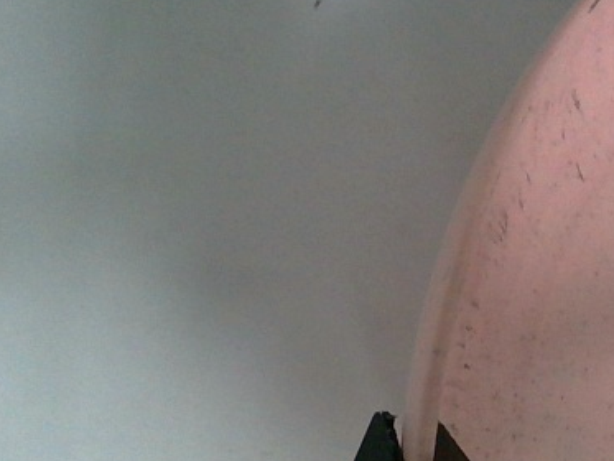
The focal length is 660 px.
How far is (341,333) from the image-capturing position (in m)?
0.175

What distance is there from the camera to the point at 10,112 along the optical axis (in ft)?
0.550

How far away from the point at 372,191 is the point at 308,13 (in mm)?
51

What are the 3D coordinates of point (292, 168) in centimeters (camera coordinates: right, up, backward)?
(-0.4, 1.6, -17.7)

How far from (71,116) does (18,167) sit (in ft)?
0.060

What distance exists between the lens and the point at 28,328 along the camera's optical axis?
0.539 feet

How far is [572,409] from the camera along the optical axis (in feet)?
0.400

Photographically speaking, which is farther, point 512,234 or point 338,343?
point 338,343

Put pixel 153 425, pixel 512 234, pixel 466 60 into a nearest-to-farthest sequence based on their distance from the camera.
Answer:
pixel 512 234 < pixel 153 425 < pixel 466 60

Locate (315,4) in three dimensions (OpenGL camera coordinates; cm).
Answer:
(0.2, 6.1, -18.2)

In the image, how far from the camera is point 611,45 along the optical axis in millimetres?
125

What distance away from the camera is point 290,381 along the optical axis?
0.173 m

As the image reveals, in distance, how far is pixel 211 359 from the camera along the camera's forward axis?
0.558 ft

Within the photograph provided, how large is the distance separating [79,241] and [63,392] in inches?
1.51

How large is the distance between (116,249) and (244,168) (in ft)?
0.127

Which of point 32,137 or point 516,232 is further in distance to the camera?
point 32,137

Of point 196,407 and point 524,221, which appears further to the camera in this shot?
point 196,407

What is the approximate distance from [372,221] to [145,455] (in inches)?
3.36

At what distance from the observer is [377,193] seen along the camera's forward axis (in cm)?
18.0

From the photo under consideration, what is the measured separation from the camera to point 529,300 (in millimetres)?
120

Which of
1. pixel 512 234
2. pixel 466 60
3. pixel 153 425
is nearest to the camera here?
pixel 512 234

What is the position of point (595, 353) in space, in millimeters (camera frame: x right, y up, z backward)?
(56, -24, -124)

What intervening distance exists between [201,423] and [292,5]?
113mm
